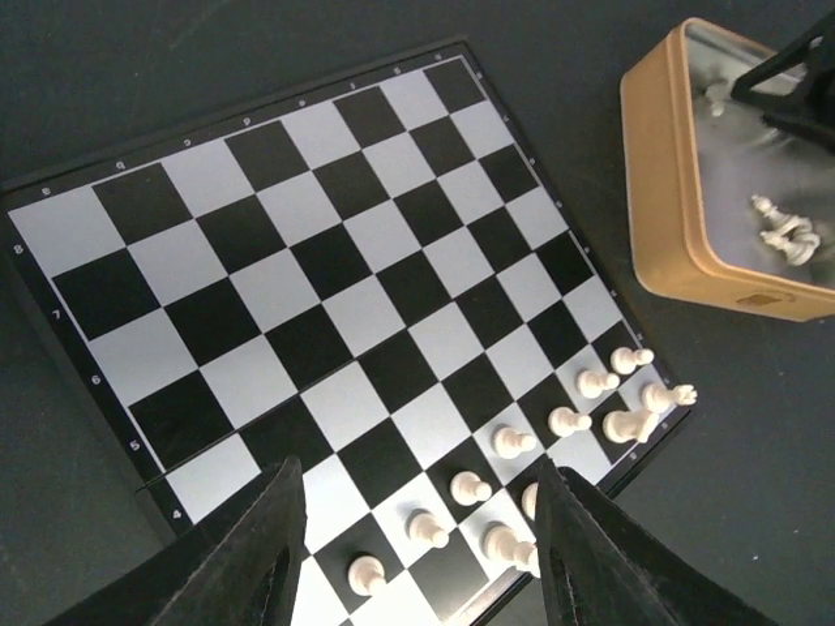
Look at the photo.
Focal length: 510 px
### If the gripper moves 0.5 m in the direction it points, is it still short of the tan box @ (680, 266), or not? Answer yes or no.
no

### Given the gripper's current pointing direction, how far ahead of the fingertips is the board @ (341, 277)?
~16.7 cm

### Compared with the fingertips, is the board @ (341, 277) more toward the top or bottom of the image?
top

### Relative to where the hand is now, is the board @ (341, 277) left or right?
left

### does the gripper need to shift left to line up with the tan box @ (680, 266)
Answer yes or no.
no

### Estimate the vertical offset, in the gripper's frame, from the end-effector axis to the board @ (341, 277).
down by 2.2 cm

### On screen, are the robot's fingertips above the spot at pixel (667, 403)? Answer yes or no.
no

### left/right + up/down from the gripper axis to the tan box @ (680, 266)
right by 15.9 cm, down by 3.8 cm

